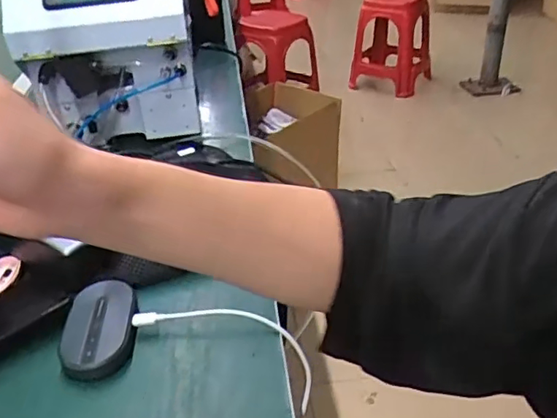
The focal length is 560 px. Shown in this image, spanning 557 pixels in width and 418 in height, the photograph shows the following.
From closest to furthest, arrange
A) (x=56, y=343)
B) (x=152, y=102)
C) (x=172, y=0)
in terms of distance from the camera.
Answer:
(x=56, y=343) < (x=152, y=102) < (x=172, y=0)

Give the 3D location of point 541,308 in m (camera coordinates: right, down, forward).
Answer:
(0.136, 0.051, 0.298)

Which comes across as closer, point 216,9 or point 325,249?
point 325,249

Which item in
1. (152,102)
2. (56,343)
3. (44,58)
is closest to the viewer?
(56,343)

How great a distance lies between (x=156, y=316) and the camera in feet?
1.604

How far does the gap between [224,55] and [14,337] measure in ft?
2.598

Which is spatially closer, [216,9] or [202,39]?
[216,9]

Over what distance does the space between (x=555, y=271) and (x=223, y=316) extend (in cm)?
28.2

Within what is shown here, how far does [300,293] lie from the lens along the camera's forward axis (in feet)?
1.240

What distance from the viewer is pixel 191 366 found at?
456 millimetres

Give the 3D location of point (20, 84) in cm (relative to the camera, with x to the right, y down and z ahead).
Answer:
(-34.1, -16.5, 73.2)

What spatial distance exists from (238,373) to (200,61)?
84.3 cm

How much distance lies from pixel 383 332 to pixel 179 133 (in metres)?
0.513

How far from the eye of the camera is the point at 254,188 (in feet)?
1.140

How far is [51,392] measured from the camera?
437 millimetres

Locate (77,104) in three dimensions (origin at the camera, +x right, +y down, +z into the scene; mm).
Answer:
(-263, -137, 728)

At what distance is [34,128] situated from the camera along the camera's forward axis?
0.770 ft

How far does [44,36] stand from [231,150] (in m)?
0.299

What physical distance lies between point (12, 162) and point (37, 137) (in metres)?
0.016

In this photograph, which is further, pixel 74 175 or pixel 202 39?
pixel 202 39

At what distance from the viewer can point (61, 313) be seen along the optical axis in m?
0.490

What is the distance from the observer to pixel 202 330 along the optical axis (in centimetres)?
49.9

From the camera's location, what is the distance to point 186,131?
31.78 inches
